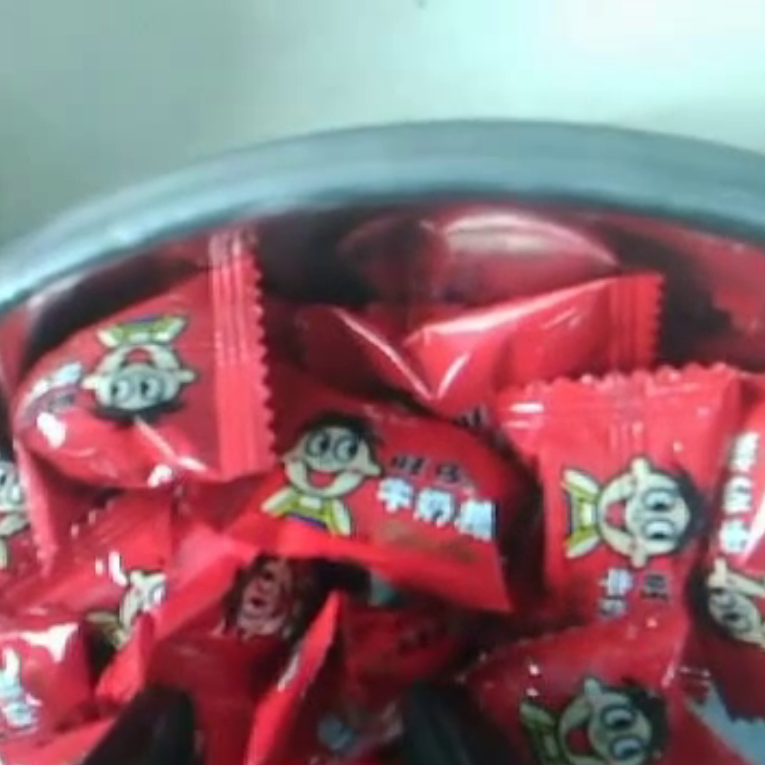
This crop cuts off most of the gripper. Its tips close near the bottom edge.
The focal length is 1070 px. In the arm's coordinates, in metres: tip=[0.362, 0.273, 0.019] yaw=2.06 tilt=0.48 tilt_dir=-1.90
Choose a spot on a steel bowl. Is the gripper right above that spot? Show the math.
Steel bowl: at (301, 190)
Going straight down, the gripper lands at: (334, 731)
Offset right in the image ≈ -0.002 m
Offset up in the image ≈ 0.064 m
Image right, in the arm's axes = (cos(yaw), sin(yaw)) = (cos(2.06), sin(2.06)) = (-0.470, 0.883)
Image up, in the arm's axes = (-sin(yaw), cos(yaw)) = (-0.883, -0.470)
Move = offset right * image right + offset up * image up = -0.002 * (-0.470, 0.883) + 0.064 * (-0.883, -0.470) = (-0.056, -0.032) m
New position = tip + move = (0.362, 0.273) + (-0.056, -0.032) = (0.306, 0.241) m
Length of the move = sqrt((-0.056)^2 + (-0.032)^2) = 0.064 m
Lined up (within 0.02 m)? 0.064 >= 0.02, so no
